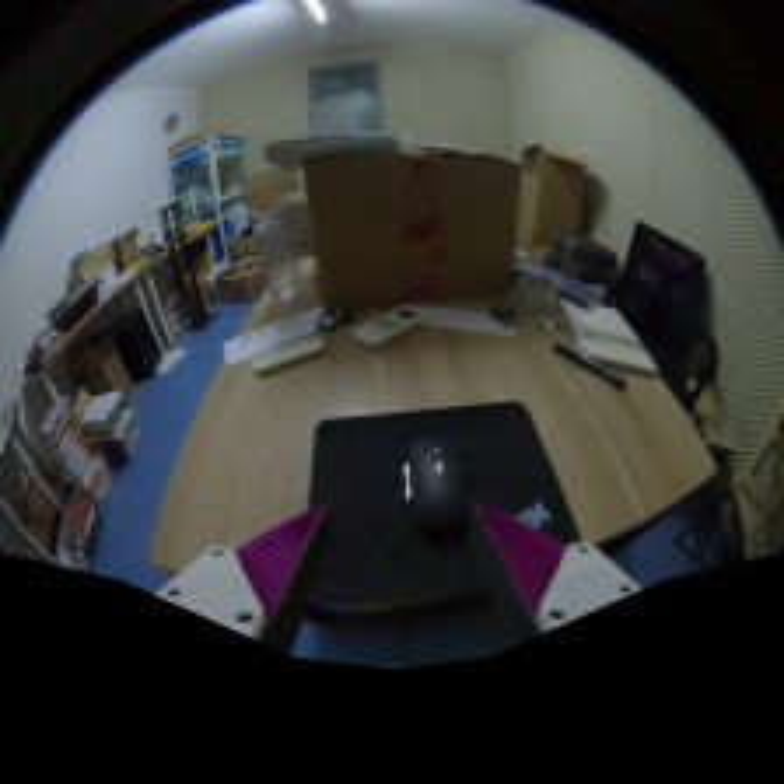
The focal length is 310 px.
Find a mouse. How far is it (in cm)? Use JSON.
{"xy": [442, 505], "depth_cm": 23.9}
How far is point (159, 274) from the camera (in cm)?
197.6
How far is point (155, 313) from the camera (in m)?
1.853
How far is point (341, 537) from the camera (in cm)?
25.3
